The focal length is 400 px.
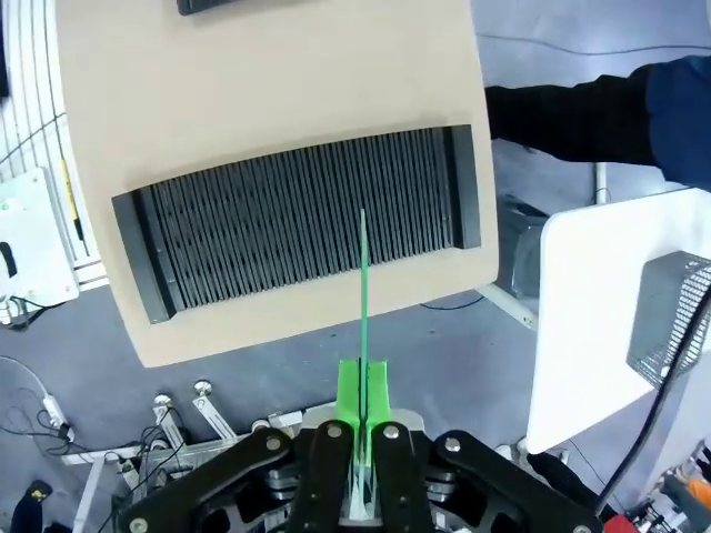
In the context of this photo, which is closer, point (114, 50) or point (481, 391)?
point (114, 50)

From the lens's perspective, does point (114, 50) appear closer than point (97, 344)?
Yes

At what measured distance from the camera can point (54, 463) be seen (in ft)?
4.918

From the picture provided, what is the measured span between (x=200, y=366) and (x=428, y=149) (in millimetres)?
1352

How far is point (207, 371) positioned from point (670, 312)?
159.4cm

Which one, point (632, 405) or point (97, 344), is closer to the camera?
point (97, 344)

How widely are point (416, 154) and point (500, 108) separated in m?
0.851

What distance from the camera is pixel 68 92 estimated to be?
399mm

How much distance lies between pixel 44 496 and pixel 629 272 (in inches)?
109.77

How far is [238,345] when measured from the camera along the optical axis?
1.889 feet

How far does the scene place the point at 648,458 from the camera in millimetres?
2901

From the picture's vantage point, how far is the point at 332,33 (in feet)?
1.519

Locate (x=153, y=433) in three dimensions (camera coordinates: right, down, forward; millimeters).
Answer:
(-898, 701, 1526)

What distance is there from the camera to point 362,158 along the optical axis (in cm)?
50.8

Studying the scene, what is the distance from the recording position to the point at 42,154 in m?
0.520

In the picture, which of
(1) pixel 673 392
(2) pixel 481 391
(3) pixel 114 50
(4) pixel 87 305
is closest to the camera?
(3) pixel 114 50

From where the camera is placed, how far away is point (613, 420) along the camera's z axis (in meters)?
2.256

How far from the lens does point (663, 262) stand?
2.392ft

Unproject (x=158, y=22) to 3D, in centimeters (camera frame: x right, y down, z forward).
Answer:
(-25.9, -33.5, 40.2)

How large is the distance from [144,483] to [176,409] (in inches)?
15.20

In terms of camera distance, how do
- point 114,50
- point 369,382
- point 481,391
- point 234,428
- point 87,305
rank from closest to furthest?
point 369,382, point 114,50, point 87,305, point 234,428, point 481,391

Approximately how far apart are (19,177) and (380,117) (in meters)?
0.632

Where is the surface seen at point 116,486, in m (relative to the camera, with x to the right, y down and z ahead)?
(-1.236, 1.087, 1.590)
